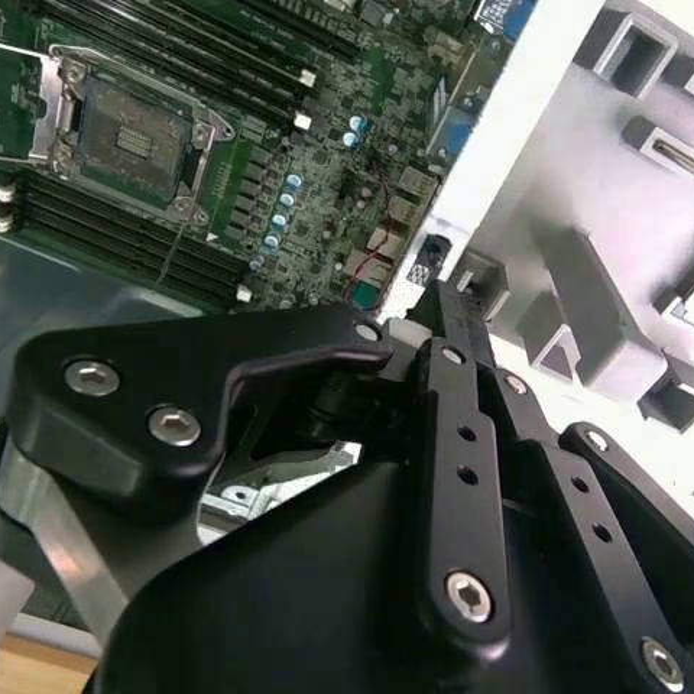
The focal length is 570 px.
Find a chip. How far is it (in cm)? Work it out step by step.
Location: (136, 143)
Edges: (81, 124), (184, 158)
Size in the image = √((184 - 81)² + (158 - 124)²) = 108 px
Physical size ≈ 5.9 cm
Depth = focal length · physical size / size in the image = 570 · 5.9 / 108 = 31.1 cm
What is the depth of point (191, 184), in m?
0.337
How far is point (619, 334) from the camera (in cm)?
24.5
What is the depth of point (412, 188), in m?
0.319
